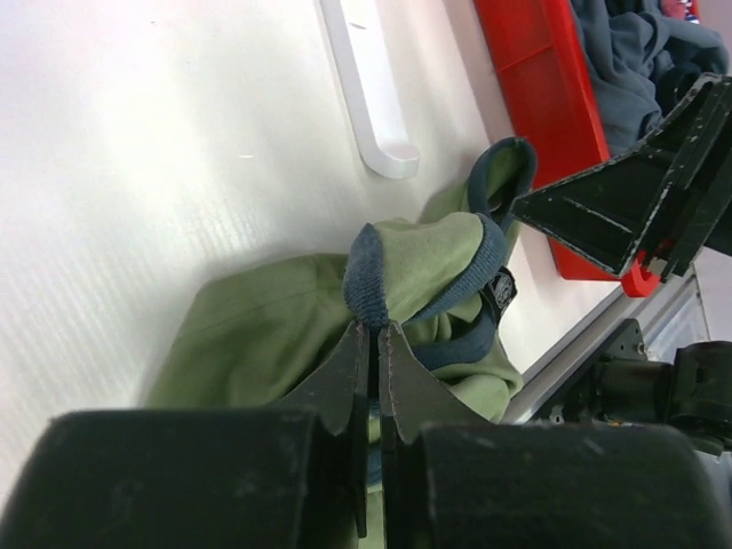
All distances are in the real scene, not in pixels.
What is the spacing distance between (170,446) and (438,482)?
0.020 metres

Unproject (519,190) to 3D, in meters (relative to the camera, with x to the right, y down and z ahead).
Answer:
(0.110, -0.063, 0.331)

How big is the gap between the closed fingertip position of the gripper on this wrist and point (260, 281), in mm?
110

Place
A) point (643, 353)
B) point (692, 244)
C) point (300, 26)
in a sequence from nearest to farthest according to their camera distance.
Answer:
1. point (692, 244)
2. point (300, 26)
3. point (643, 353)

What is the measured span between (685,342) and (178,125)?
67.8 cm

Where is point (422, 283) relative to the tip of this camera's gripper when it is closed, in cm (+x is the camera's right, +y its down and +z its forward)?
(1.6, -1.6, 0.3)

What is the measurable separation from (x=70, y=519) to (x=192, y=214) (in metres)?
0.222

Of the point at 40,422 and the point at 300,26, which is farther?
the point at 300,26

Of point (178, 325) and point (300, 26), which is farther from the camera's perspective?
point (300, 26)

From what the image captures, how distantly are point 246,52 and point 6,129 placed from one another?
0.125 meters

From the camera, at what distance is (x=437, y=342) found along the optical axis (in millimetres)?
258

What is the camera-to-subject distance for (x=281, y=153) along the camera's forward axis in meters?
0.265

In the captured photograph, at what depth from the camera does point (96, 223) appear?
0.678 ft

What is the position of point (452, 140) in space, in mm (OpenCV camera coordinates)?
(64, -107, 353)

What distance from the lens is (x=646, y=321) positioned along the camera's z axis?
1.782 feet

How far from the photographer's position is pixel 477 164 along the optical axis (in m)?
0.310

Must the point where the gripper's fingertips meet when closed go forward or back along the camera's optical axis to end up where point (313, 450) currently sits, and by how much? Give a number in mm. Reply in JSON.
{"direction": "back", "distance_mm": 108}

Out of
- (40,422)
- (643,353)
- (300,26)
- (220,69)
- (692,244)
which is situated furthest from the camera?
(643,353)

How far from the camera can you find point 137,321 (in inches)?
8.48

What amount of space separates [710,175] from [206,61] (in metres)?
0.264

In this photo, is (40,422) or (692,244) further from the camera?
(692,244)

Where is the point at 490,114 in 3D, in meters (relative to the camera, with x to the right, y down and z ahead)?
(0.102, -0.138, 0.383)

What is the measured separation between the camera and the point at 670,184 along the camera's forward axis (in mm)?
209

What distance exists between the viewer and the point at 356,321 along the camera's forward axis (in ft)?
0.471

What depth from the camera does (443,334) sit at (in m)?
0.265

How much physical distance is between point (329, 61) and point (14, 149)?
0.181m

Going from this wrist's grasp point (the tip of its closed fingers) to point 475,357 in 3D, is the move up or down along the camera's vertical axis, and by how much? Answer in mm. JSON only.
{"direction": "down", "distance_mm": 29}
